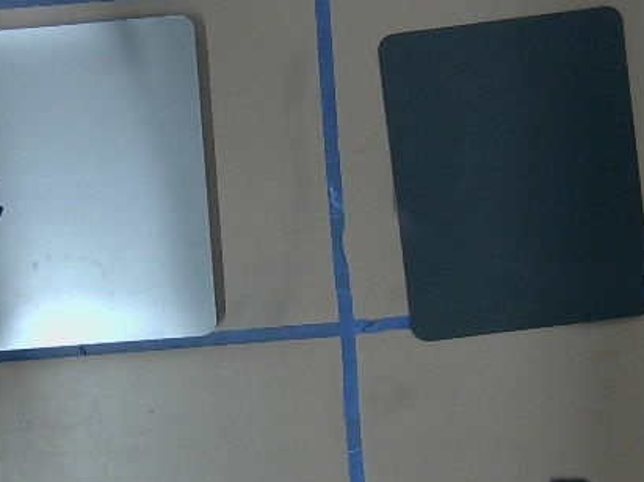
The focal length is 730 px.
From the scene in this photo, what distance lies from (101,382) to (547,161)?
33.8 centimetres

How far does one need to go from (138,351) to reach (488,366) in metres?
0.239

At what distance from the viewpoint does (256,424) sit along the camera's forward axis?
1.639ft

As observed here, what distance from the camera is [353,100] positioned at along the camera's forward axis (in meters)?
0.493

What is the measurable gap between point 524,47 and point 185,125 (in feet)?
0.762

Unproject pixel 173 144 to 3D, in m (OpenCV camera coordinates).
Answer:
(-0.100, -0.065, 0.482)

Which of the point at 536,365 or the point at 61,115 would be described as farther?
the point at 536,365

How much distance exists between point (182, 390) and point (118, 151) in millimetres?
169

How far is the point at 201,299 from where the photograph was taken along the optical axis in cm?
48.7

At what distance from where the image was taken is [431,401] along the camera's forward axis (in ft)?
1.661

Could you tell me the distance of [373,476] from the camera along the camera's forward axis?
506 millimetres

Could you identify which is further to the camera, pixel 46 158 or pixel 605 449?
pixel 605 449

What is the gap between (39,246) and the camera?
18.88 inches

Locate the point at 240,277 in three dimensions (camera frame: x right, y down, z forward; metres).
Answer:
(-0.056, 0.025, 0.495)

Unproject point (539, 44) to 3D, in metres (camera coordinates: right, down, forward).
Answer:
(0.145, -0.132, 0.499)

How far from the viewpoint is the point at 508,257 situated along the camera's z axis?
0.502 metres

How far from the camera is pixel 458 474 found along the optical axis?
510 millimetres

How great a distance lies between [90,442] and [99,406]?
0.026 meters

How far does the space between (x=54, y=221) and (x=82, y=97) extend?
85 millimetres

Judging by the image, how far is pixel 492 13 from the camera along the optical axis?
497 mm
